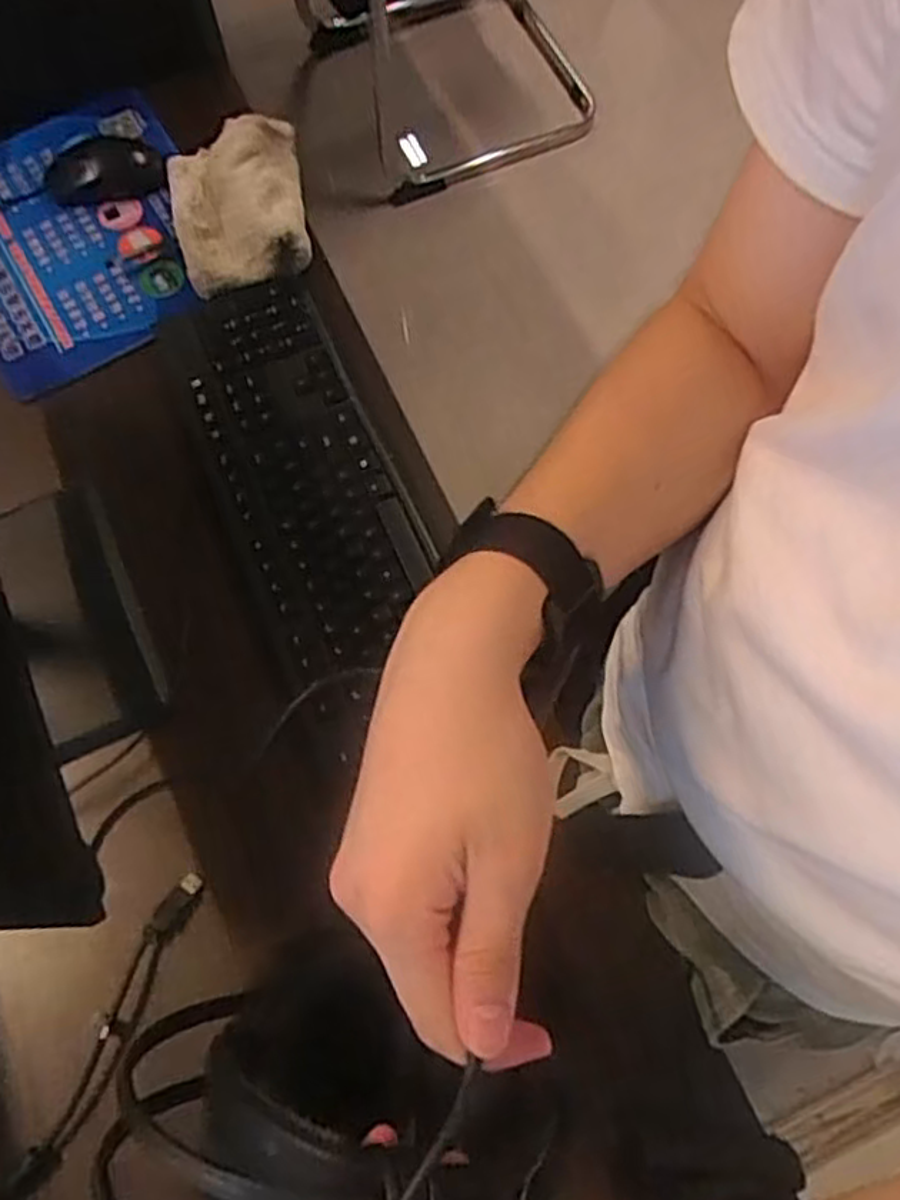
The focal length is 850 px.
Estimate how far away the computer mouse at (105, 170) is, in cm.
81.0
